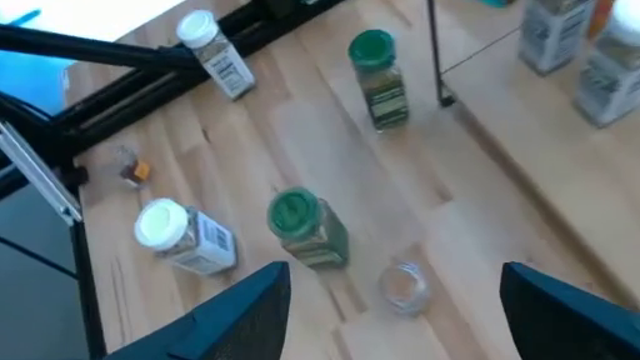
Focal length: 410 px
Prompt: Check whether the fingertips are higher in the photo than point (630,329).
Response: Yes.

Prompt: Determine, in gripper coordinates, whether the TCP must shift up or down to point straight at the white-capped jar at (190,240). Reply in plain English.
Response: For pointing at the white-capped jar at (190,240), the required vertical shift in the gripper's frame is down.

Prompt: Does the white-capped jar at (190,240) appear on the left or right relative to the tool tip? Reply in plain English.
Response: Left, judging by the image.

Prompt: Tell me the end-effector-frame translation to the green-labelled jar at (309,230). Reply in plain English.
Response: The hand-frame displacement from the fingertips to the green-labelled jar at (309,230) is 5.0 cm to the left, 7.2 cm down and 19.8 cm forward.

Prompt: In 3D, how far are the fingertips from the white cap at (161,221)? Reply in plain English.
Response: Approximately 30.9 cm.

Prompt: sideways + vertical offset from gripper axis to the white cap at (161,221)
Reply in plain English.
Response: The sideways and vertical offset from the gripper's axis to the white cap at (161,221) is 18.5 cm to the left and 8.0 cm down.

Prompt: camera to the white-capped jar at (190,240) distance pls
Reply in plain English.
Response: It's 36.9 cm away.

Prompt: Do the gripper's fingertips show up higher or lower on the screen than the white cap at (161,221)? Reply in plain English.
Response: The gripper's fingertips are lower in the image.

